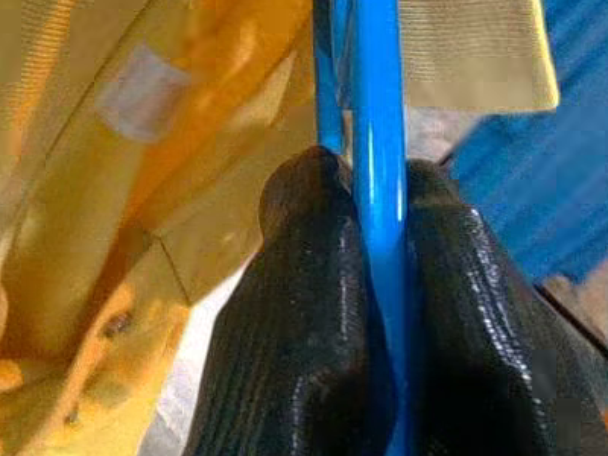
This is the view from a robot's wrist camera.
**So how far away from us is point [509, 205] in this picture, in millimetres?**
around 756 millimetres

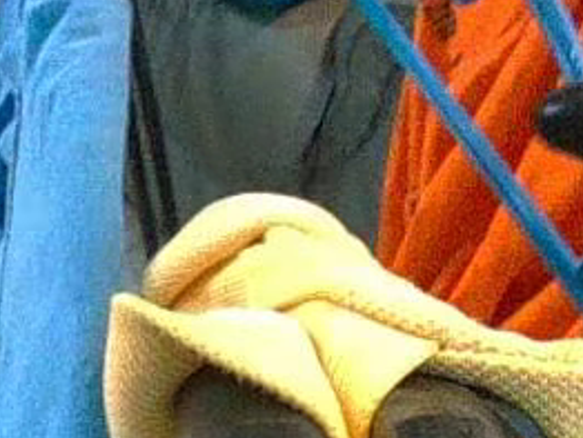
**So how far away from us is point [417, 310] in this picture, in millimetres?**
around 97 millimetres

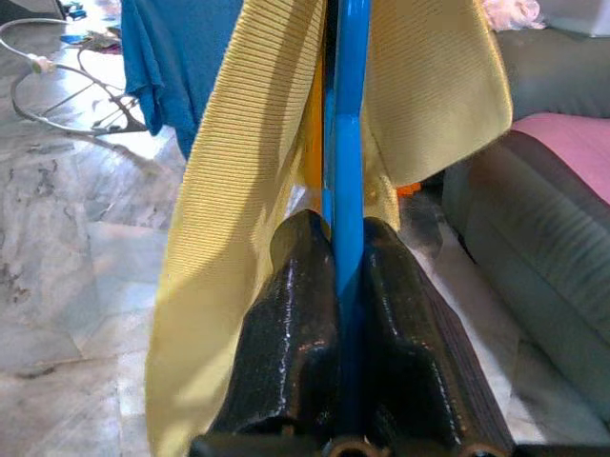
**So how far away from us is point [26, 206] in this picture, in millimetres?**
around 1253 millimetres

